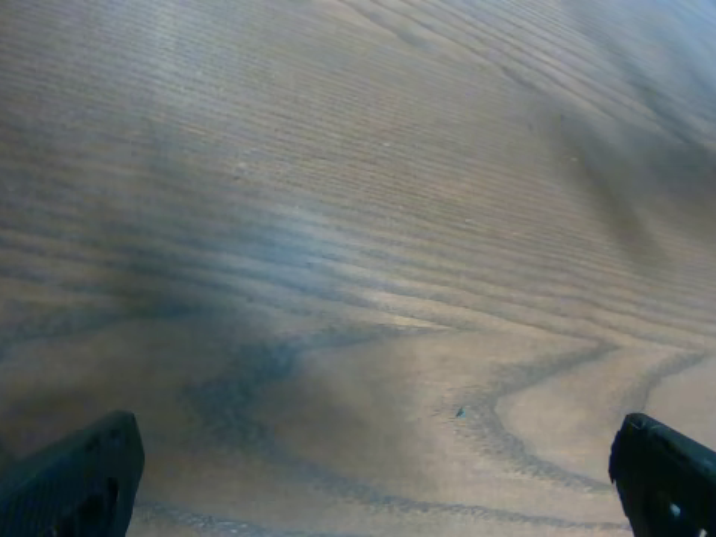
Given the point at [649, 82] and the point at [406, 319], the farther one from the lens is the point at [649, 82].
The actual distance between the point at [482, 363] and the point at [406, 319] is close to four centimetres.
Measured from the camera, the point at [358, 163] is twenty-four centimetres away.
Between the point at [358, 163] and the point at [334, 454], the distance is thirteen centimetres.
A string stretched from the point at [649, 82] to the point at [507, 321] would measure thirty-one centimetres.
